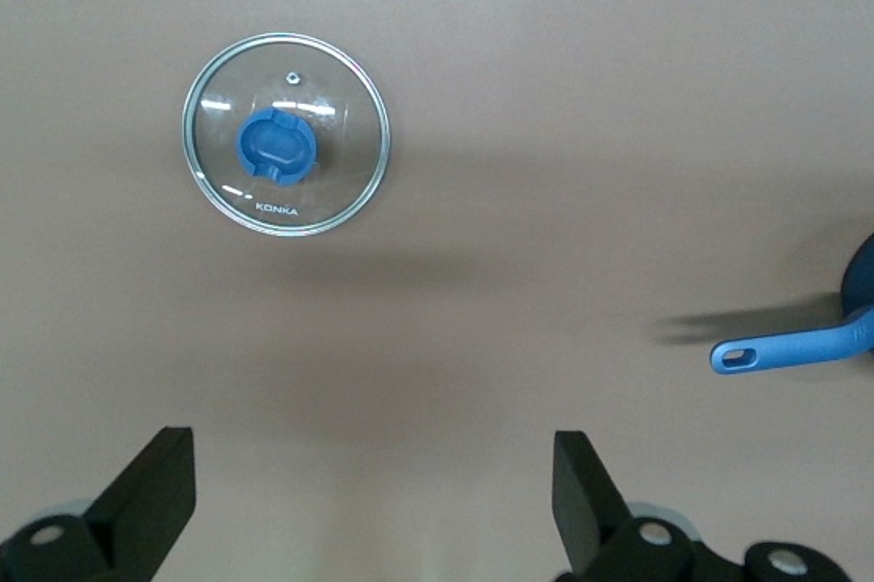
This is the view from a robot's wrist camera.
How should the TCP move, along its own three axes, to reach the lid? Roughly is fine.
Left 87 millimetres, up 101 millimetres and forward 308 millimetres.
